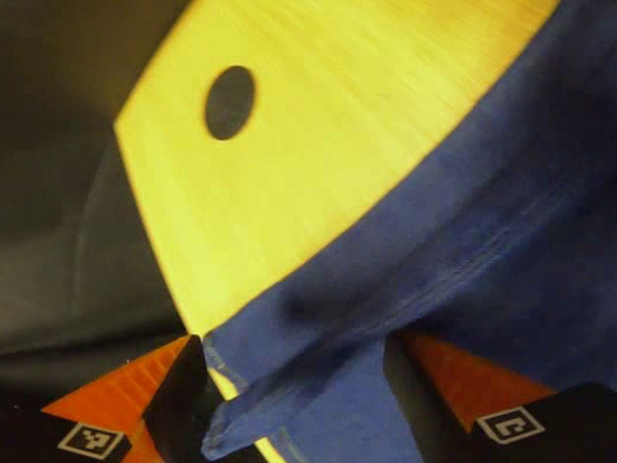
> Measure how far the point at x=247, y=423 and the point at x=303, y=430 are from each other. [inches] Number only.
1.0
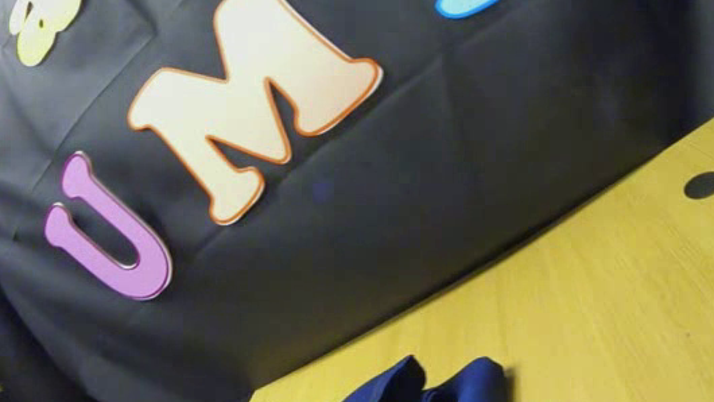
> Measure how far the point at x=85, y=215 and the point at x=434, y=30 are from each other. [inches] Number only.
28.5
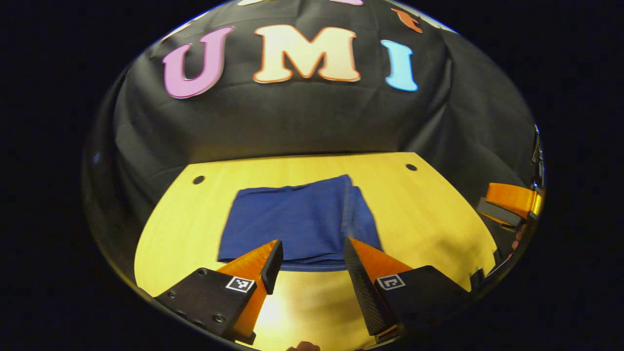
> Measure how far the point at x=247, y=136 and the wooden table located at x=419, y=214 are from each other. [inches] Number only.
23.3
